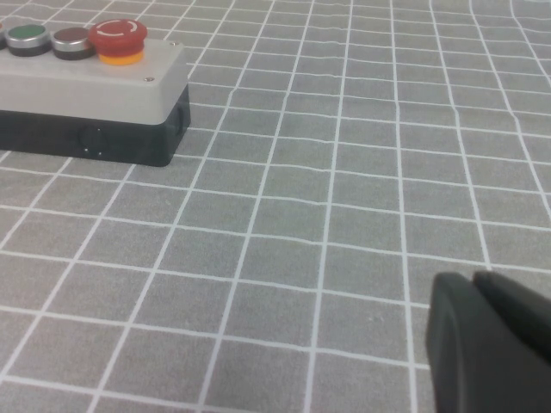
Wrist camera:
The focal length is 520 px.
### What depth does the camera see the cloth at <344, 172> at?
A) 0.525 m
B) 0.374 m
B) 0.374 m

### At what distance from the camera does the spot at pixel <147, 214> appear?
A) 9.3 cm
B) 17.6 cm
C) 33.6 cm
C) 33.6 cm

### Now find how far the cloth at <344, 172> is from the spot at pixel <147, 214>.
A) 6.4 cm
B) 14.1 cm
B) 14.1 cm

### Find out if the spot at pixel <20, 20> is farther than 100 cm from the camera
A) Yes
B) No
B) No

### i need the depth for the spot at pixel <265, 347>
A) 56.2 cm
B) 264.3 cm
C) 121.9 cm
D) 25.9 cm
D) 25.9 cm

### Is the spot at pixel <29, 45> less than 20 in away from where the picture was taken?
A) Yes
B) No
A) Yes

